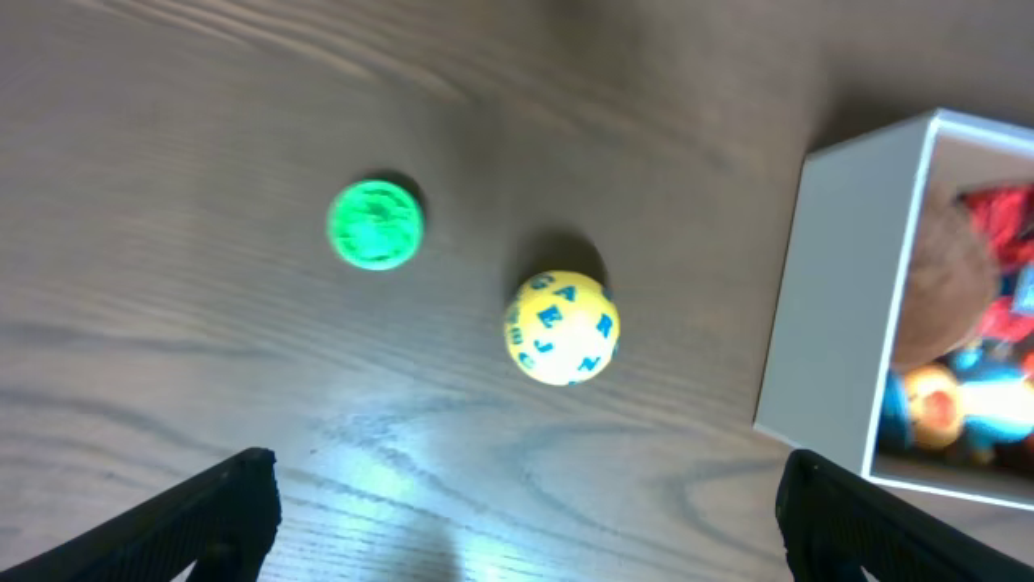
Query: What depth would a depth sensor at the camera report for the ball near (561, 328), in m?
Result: 0.278 m
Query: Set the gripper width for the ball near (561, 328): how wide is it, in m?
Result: 0.063 m
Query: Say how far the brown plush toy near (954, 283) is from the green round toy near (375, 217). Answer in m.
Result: 0.320 m
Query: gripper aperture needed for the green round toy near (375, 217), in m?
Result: 0.054 m
